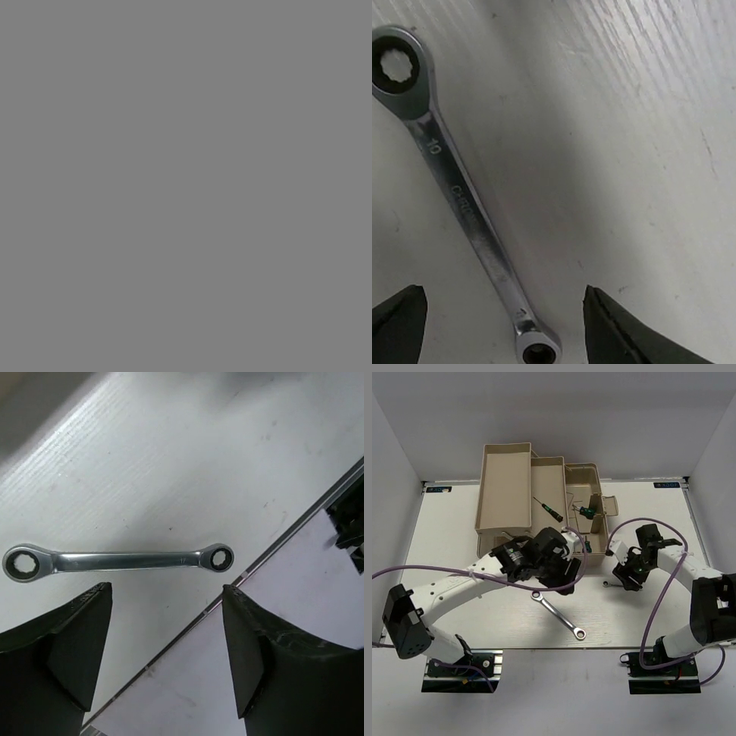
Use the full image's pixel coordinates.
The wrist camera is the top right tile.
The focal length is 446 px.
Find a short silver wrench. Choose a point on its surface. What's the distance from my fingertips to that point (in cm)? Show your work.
Where the fingertips would meet: at (503, 296), depth: about 14.9 cm
Short silver wrench: at (458, 195), depth: about 15.3 cm
Ahead = object depth - fingertip depth = 15.3 - 14.9 = 0.4 cm
Right of the fingertips: about -1.5 cm
Down from the fingertips: about -3.4 cm
Distance = sqrt(ahead^2 + right^2 + down^2) = sqrt(0.4^2 + (-1.5)^2 + (-3.4)^2) = 3.7 cm
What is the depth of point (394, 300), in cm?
12.9
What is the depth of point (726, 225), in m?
0.16
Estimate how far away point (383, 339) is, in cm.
10.7
